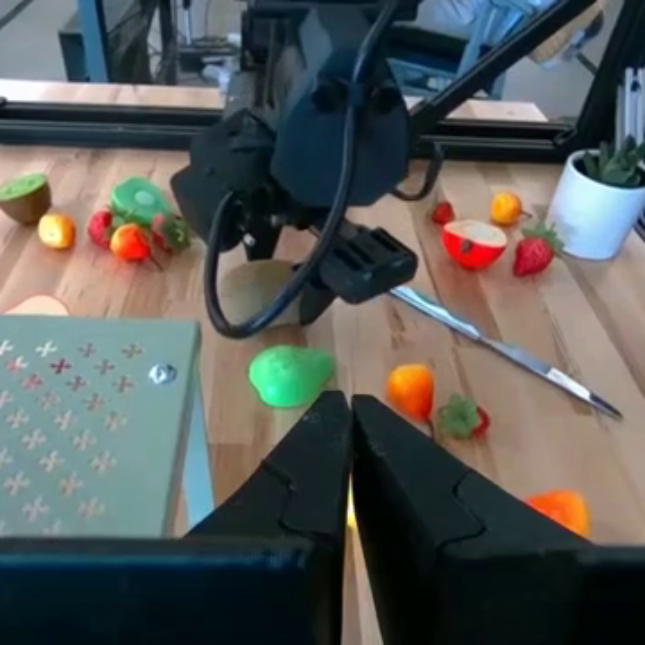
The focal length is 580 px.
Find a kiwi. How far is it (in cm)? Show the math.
Position in the image: (22, 197)
Endpoints: (8, 214), (45, 177)
Apparent size = √((45 − 8)² + (214 − 177)²) = 52 px
Actual size ≈ 4.6 cm
Distance from the camera = focal length × actual size ÷ apparent size = 580 × 4.6 ÷ 52 = 51.3 cm
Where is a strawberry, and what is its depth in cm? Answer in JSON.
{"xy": [534, 251], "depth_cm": 50.2}
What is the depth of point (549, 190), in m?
0.625
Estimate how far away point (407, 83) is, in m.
2.119
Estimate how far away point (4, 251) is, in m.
0.504
